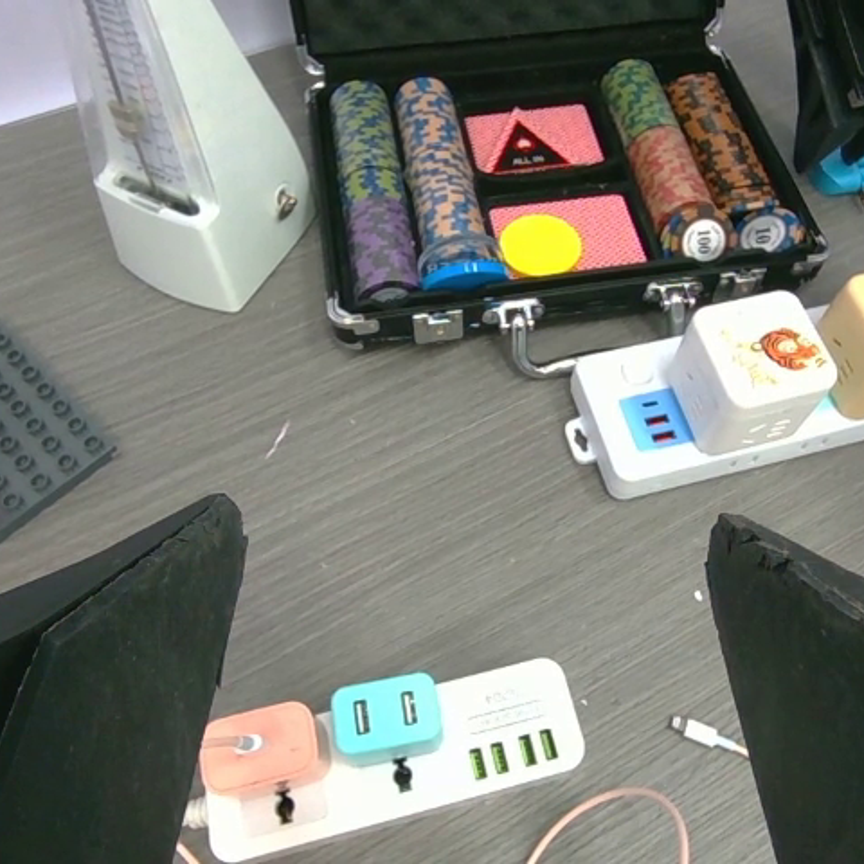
Would a robot that believes the long white power strip @ (515, 746) is further right than the white cube @ (753, 369) in this view be mistaken? yes
Which has less clearance from the photo's top edge, the long white power strip @ (515, 746) or the white cube @ (753, 369)? the white cube
Suppose the long white power strip @ (515, 746) was accidentally set down in the white cube @ (753, 369)'s spot. To return it, should it go right or left in this view? left
